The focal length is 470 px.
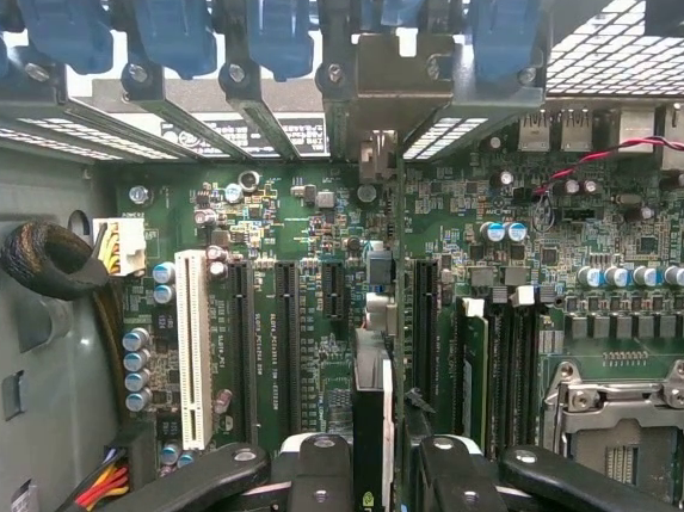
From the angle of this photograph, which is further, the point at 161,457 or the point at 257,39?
the point at 161,457

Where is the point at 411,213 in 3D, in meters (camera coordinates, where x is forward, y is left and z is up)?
(0.210, -0.031, 0.019)

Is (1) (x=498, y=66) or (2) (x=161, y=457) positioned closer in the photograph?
(1) (x=498, y=66)

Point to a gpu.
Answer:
[373,446]

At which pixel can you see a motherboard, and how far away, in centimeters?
(320, 223), 21.0 centimeters

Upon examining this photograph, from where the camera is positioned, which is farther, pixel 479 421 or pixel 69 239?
pixel 479 421

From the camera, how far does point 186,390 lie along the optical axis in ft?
0.665

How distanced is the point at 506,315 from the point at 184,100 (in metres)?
0.159

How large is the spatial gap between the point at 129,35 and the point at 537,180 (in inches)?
6.85

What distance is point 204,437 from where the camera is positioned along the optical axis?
0.203m

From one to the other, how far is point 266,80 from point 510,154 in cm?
13.9

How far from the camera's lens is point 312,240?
21.0cm

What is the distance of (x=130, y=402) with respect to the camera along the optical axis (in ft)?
0.681

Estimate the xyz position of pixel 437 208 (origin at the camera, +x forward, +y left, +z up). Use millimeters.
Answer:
(209, -43, 21)

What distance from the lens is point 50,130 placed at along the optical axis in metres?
0.128

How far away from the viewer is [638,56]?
128 millimetres

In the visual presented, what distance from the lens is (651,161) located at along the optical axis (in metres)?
0.185

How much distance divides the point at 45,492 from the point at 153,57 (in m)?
0.163

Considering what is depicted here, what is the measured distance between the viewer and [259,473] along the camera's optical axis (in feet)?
0.313
